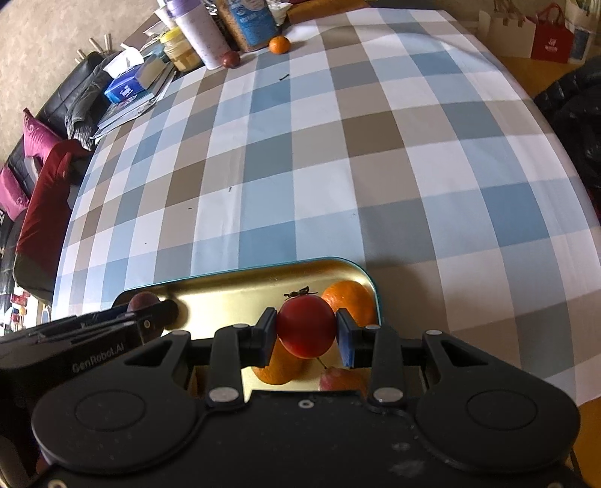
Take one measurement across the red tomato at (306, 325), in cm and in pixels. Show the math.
Real size ≈ 3.2 cm
Opposite edges: (306, 294), (306, 358)
Apparent size = 358 - 294 = 64 px
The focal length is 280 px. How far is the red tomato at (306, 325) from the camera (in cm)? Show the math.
Distance from the camera = focal length × real size / apparent size = 280 × 3.2 / 64 = 14.0 cm
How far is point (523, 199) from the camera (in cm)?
21.9
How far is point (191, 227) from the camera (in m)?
0.326
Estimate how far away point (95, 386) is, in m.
0.047
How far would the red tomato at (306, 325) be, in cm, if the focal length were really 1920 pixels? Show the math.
Distance from the camera = focal length × real size / apparent size = 1920 × 3.2 / 64 = 96.0 cm
